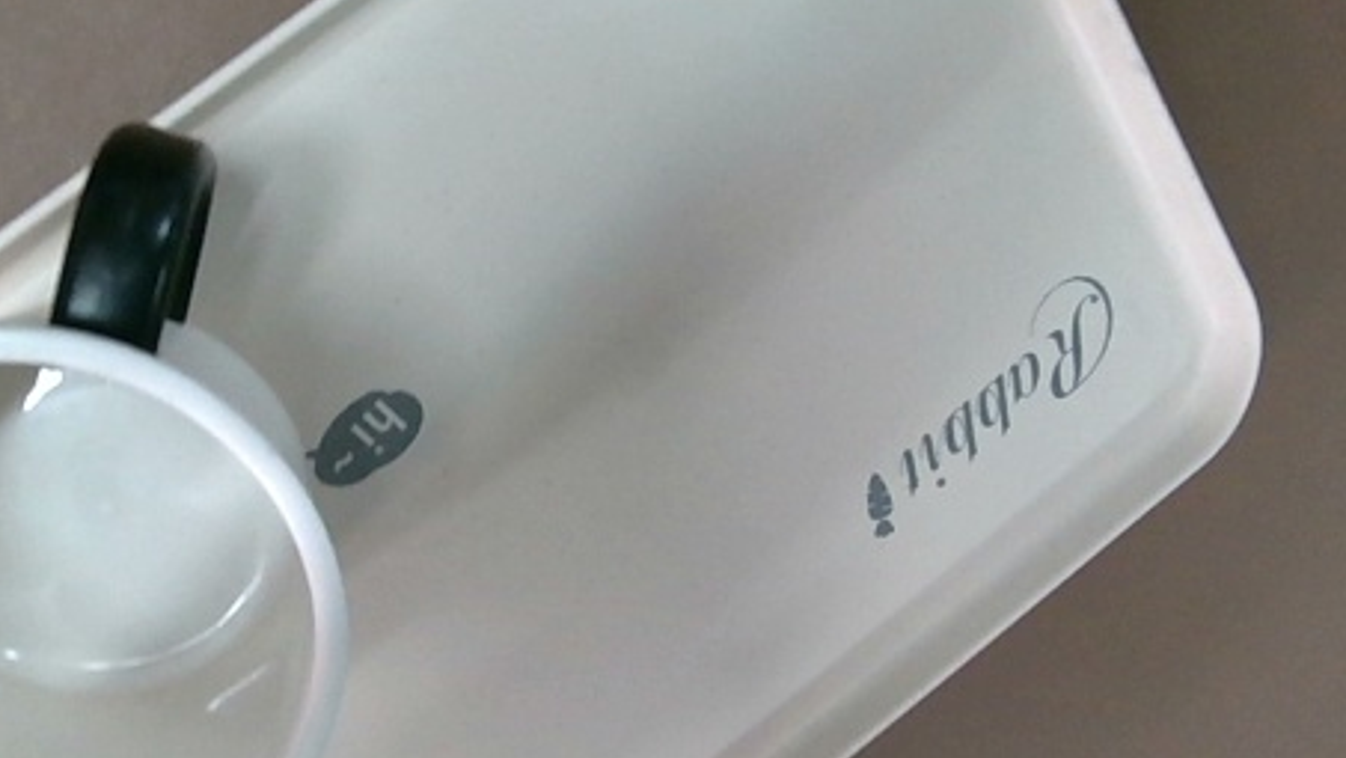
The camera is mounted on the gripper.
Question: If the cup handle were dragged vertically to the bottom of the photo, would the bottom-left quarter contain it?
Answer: Yes

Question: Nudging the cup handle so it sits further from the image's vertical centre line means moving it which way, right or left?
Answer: Left

